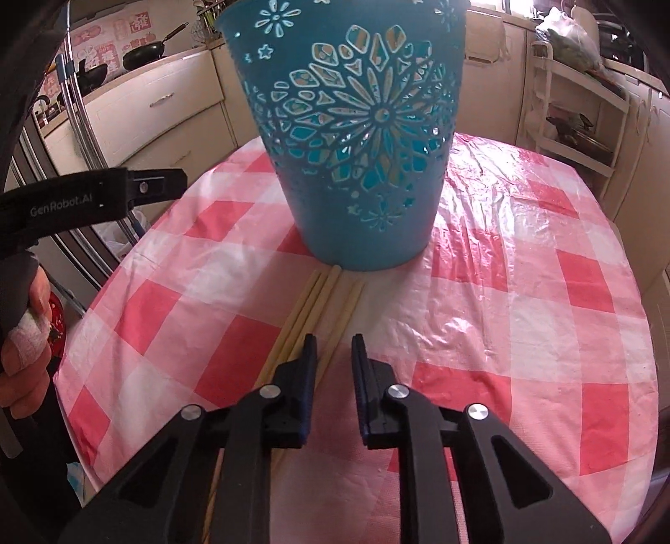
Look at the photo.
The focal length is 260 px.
Can you tell how far the spot at (436, 237) is from the camera?
a. 0.106 m b. 0.174 m c. 0.286 m
Answer: b
depth of the spot at (535, 283)
a. 0.137 m b. 0.284 m
Answer: a
Give the depth of the spot at (126, 311) relative to the camera.
a. 0.163 m b. 0.244 m
Answer: a
Can you measure the spot at (436, 237) to the spot at (431, 314)?
a. 0.033 m b. 0.065 m c. 0.008 m d. 0.017 m
Answer: b
Is the spot at (431, 314) less than 0.07 m out from the lens?
a. Yes b. No
Answer: b
Estimate the real-world distance between the spot at (535, 283) and the spot at (126, 311).
a. 0.491 m b. 0.314 m
Answer: b
Figure out whether the spot at (364, 383) or the spot at (222, 330) is nearer the camera.
a. the spot at (364, 383) b. the spot at (222, 330)
Answer: a
